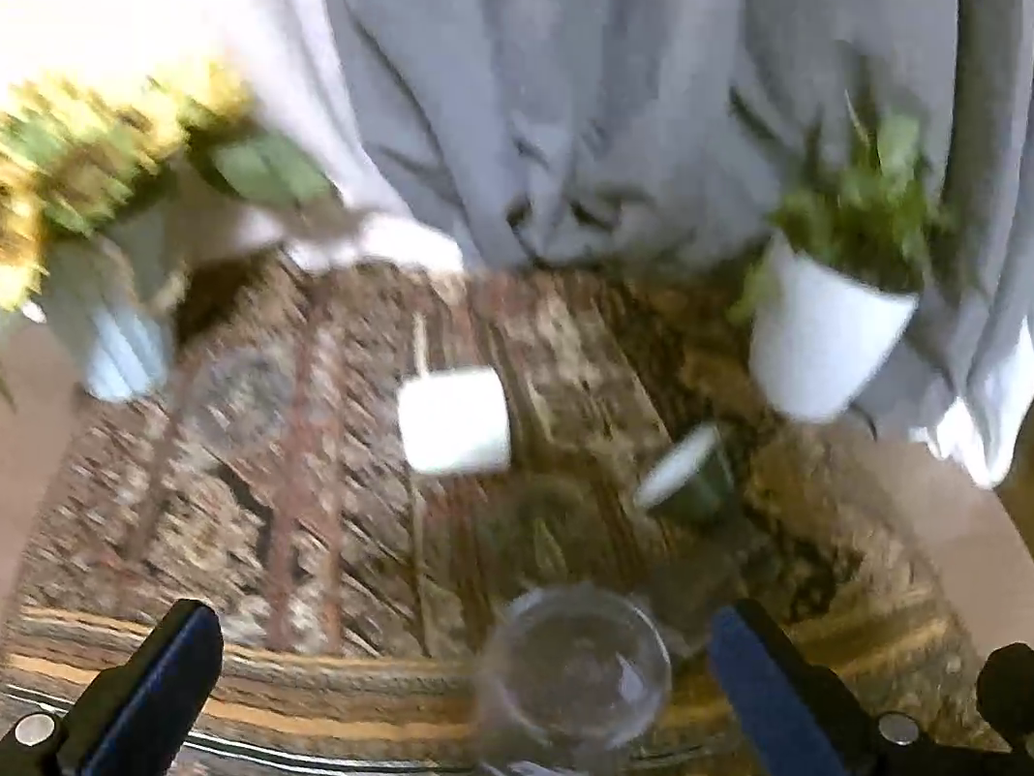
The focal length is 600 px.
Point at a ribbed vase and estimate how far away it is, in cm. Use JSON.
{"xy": [86, 252], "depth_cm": 33.7}
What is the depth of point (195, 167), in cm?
43.2
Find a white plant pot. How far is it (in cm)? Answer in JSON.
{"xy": [822, 339], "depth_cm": 41.8}
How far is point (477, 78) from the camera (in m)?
0.401
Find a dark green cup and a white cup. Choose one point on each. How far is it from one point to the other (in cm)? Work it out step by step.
Dark green cup: at (696, 475), depth ≈ 34.9 cm
White cup: at (454, 421), depth ≈ 37.6 cm
Offset across the image ≈ 15.4 cm
Depth offset = 37.6 - 34.9 = 2.7 cm
Straight-line distance = √(offset across the image² + depth offset²) = √(15.4² + 2.7²) = 15.6 cm
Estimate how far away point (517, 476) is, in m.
0.417
